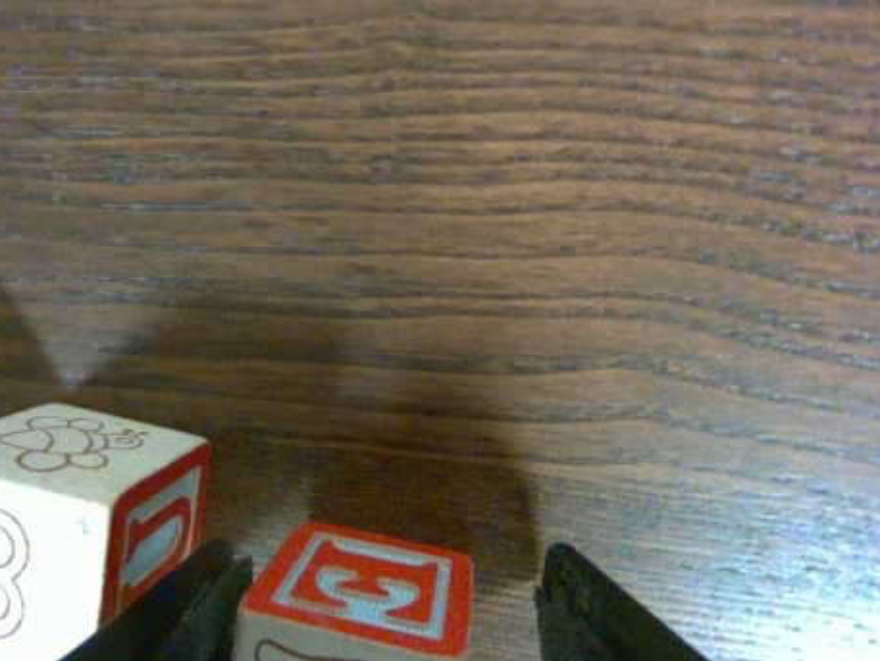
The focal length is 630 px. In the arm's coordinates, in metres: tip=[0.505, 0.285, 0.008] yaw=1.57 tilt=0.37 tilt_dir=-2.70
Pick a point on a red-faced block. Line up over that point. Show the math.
Red-faced block: at (355, 617)
Going straight down, the gripper lands at: (384, 574)
Error right in the picture ~ -0.001 m
Error up in the picture ~ 0.003 m
Picture right, in the arm's axes = (cos(yaw), sin(yaw)) = (cos(1.57), sin(1.57)) = (0.001, 1.000)
Picture up, in the arm's axes = (-sin(yaw), cos(yaw)) = (-1.000, 0.001)
Move = error right * picture right + error up * picture up = -0.001 * (0.001, 1.000) + 0.003 * (-1.000, 0.001) = (-0.003, -0.001) m
Target = tip + move = (0.505, 0.285) + (-0.003, -0.001) = (0.502, 0.284) m
Length of the move = sqrt((-0.003)**2 + (-0.001)**2) = 0.003 m
Lined up to begin with (within 0.02 m)? 0.003 < 0.02, so yes
